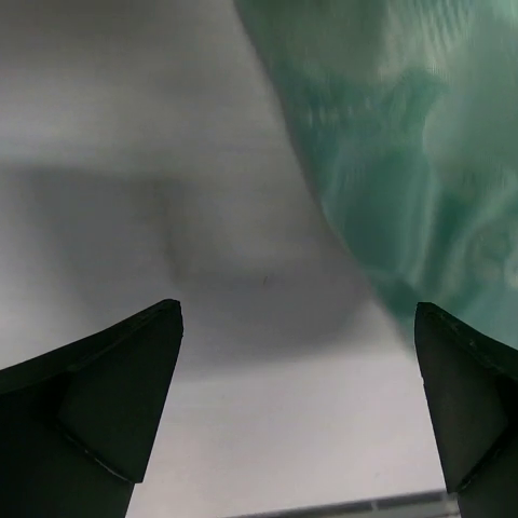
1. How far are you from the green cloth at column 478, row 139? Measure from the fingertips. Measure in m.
0.083 m
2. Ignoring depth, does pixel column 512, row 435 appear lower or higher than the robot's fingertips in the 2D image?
lower
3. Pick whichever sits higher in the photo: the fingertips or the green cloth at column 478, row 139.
the green cloth at column 478, row 139
